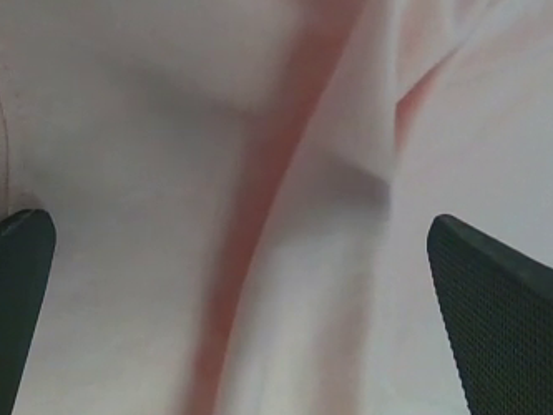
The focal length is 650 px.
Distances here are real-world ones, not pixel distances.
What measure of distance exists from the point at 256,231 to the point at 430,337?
0.10 metres

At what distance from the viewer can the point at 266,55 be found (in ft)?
0.53

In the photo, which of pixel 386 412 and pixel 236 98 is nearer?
pixel 236 98

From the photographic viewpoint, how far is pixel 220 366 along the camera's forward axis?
0.662 feet

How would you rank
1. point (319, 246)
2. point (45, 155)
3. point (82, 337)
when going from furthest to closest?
point (319, 246) > point (82, 337) > point (45, 155)

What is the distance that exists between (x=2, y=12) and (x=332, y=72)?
3.33 inches

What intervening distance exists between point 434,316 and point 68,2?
0.17 m

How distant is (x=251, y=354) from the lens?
196 millimetres

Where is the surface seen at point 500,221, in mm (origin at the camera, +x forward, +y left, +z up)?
(240, -80, -5)

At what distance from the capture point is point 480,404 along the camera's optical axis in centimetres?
12.3

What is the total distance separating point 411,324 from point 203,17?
0.463 feet

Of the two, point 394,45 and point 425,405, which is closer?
point 394,45

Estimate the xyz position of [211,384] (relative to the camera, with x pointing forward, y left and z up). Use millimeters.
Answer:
(204, 20, -54)

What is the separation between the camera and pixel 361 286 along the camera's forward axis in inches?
7.99

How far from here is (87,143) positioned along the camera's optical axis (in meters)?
0.15

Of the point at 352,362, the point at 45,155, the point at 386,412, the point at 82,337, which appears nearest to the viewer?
the point at 45,155

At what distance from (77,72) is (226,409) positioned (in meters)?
0.11

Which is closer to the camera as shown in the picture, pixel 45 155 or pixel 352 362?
pixel 45 155

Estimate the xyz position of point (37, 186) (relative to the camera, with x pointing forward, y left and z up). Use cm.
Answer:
(14.6, 5.4, 0.5)

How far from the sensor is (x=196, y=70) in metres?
0.15

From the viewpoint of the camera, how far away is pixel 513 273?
10.7cm

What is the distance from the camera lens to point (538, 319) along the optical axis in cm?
9.6

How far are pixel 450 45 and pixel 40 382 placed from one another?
14.5cm
